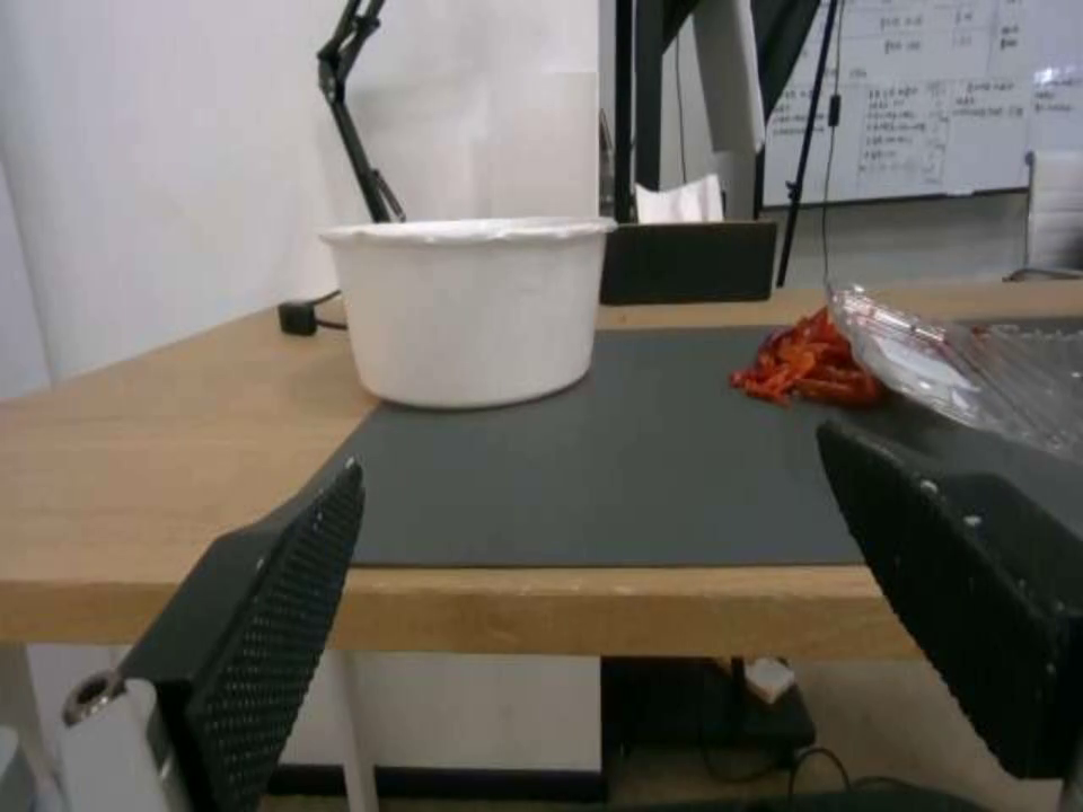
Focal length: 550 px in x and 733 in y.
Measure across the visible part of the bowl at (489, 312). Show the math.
Actual size ≈ 19.1 cm
Edge pixels: (348, 319), (597, 308)
Apparent size = sqrt((597 - 348)^2 + (319 - 308)^2) = 249 px
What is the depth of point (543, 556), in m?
0.28
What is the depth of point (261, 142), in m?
0.83
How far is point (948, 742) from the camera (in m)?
1.22
